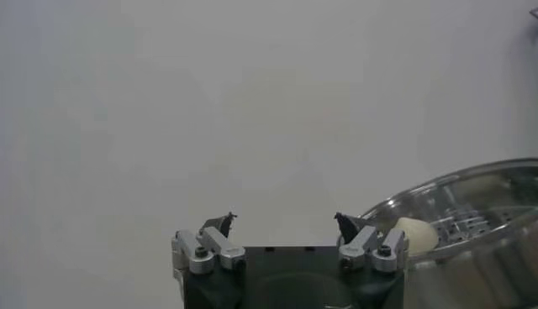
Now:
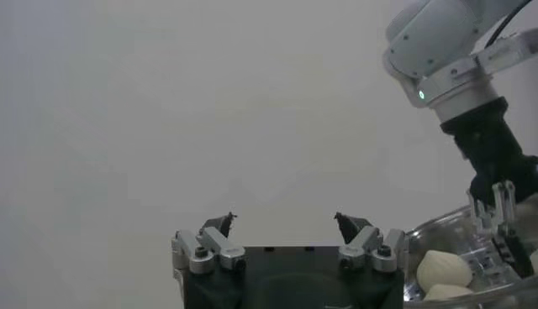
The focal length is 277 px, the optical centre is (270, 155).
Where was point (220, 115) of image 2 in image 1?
[204, 83]
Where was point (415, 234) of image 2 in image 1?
[390, 203]
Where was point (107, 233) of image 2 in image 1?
[87, 198]
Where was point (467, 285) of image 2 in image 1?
[433, 249]
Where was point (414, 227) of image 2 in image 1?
[390, 196]
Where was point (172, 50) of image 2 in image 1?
[154, 12]
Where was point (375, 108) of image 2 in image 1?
[360, 82]
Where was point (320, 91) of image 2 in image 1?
[307, 62]
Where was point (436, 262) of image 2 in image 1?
[408, 228]
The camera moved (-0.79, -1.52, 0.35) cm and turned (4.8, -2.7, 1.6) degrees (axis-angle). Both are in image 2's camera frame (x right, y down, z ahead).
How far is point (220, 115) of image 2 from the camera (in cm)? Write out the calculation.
Same point in image 1: (204, 83)
Lens distortion: small
Without the rotation = (204, 83) rotated by (-4.8, 2.7, -1.6) degrees = (217, 110)
Shift in y = 110 - 115 = -5 px, too small to triangulate
Depth by eye ≈ 68.8 cm
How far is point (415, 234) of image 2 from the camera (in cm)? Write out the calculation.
Same point in image 1: (390, 203)
Lens distortion: small
Without the rotation = (390, 203) rotated by (-4.8, 2.7, -1.6) degrees = (410, 225)
Shift in y = 225 - 234 = -9 px, too small to triangulate
Depth by eye ≈ 48.0 cm
